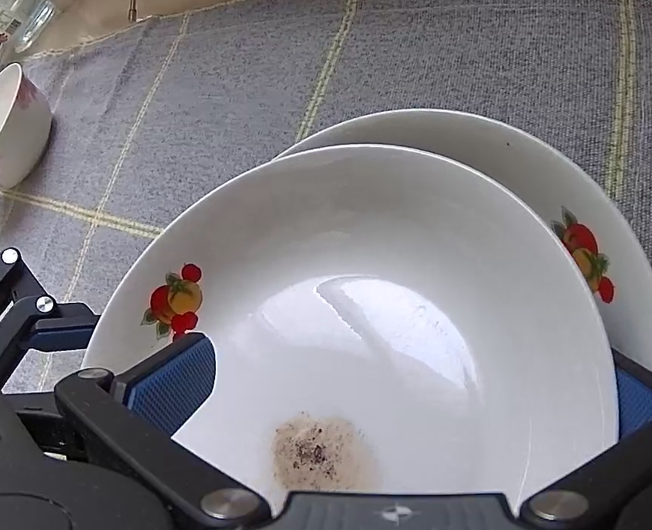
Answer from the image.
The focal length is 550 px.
The 3D distance between point (425, 437) and point (300, 208) comes to 8 centimetres.
In camera coordinates, point (19, 238) has a depth of 40 centimetres.
Looking through the camera, point (524, 226) is about 13 centimetres away.
The depth of point (425, 437) is 15 centimetres.
Straight-line distance, point (524, 226) to point (326, 198): 6 centimetres.
From where the picture was taken, point (300, 208) is about 17 centimetres away.
The depth gap between point (88, 401) and the farther point (136, 161) is 25 centimetres.
